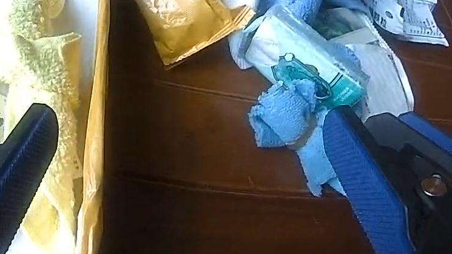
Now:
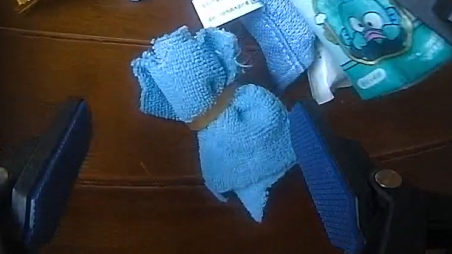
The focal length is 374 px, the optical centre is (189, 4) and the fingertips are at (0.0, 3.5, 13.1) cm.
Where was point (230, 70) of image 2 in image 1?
[312, 103]
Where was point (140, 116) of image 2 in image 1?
[250, 146]
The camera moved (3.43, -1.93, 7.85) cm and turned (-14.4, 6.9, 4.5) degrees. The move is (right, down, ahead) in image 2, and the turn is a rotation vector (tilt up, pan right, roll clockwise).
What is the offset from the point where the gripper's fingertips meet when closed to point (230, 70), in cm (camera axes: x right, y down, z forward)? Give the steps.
Same point in image 1: (312, 103)
Lens distortion: too large to triangulate
Depth by eye ≈ 14.0 cm
Right of the camera = (x - centre x) * depth / focal length = (230 - 189) * 14.0 / 374 = 1.5 cm
Down from the camera = (y - centre y) * depth / focal length = (70 - 4) * 14.0 / 374 = 2.5 cm
From the fingertips = (right, down, depth) - fingertips = (1.5, 2.5, 14.0) - (0.0, 3.5, 13.1) = (1.5, -1.0, 0.9) cm
Between the fingers? maybe
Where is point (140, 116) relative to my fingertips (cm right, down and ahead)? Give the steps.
Same point in image 1: (250, 146)
Lens distortion: too large to triangulate
Depth by eye ≈ 15.4 cm
Right of the camera ≈ -2.1 cm
Down from the camera ≈ 4.8 cm
From the fingertips = (right, down, depth) - fingertips = (-2.1, 4.8, 15.4) - (0.0, 3.5, 13.1) = (-2.1, 1.3, 2.3) cm
Between the fingers? no
